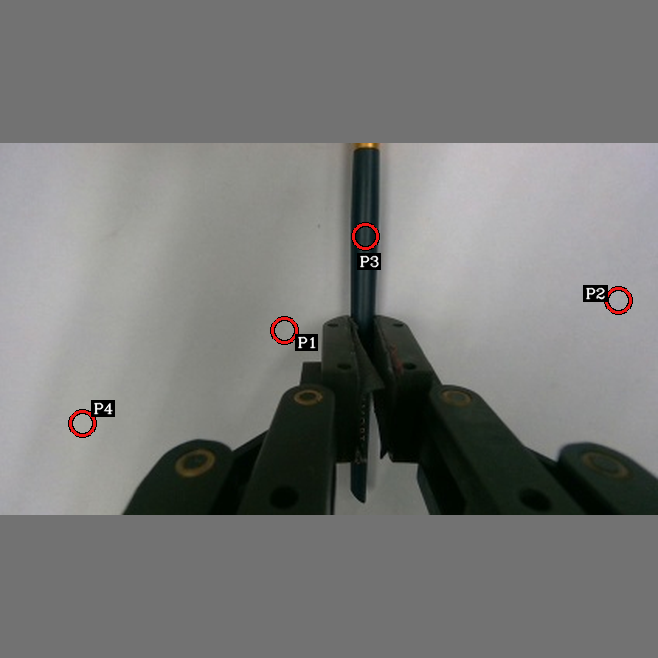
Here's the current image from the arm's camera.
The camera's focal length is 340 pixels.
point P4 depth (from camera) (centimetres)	12
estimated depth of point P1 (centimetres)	11
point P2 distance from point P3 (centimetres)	8
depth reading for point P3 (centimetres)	10
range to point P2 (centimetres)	10
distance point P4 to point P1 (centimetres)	8
